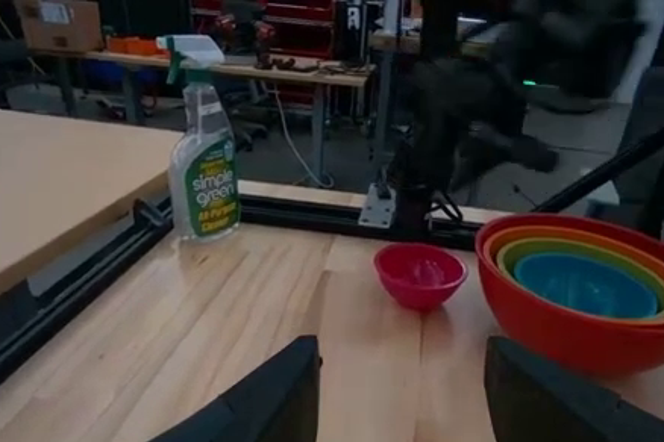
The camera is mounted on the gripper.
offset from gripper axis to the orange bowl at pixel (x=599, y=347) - 20.1 centimetres right, 16.0 centimetres down
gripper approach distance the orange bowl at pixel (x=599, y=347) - 30.6 centimetres
